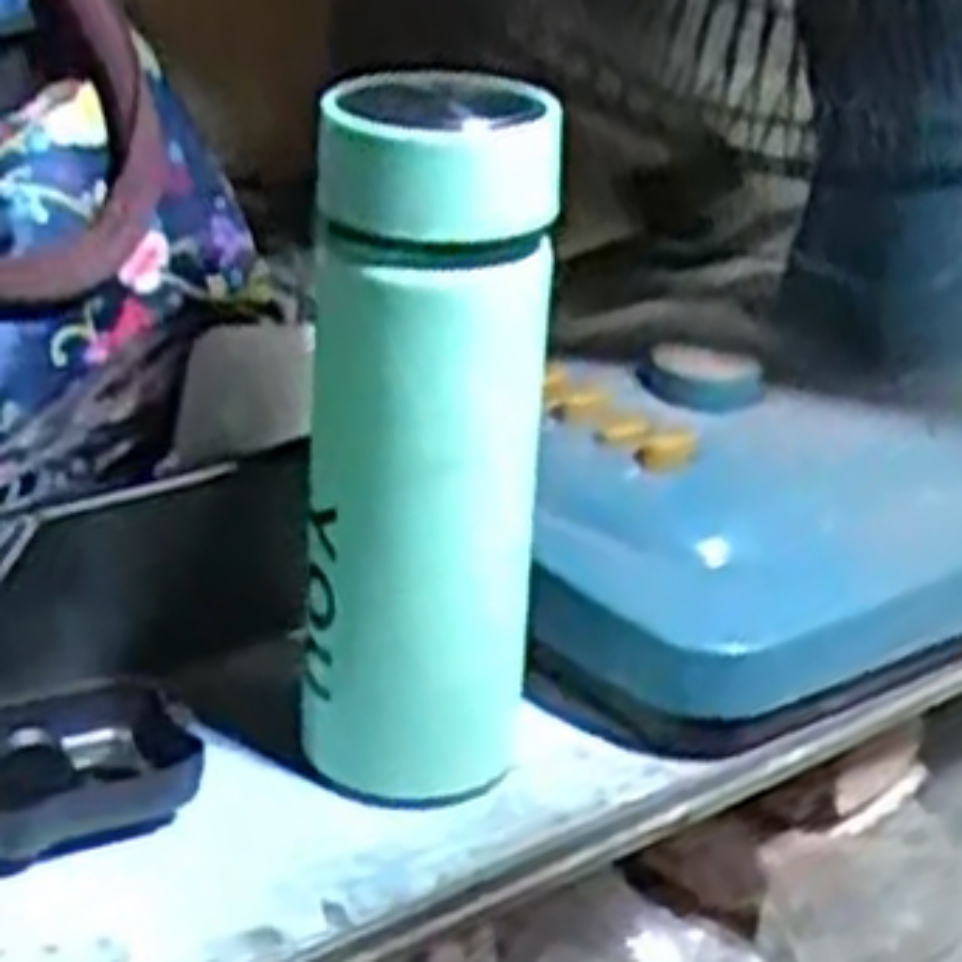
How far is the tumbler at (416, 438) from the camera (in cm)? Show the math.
Opposite edges: (439, 70), (421, 806)
Actual span: about 20.8 cm
Apparent span = sqrt((439 - 421)^2 + (806 - 70)^2) = 736 px
Focal length: about 1820 px
Depth = focal length * actual span / apparent span = 1820 * 20.8 / 736 = 51.4 cm
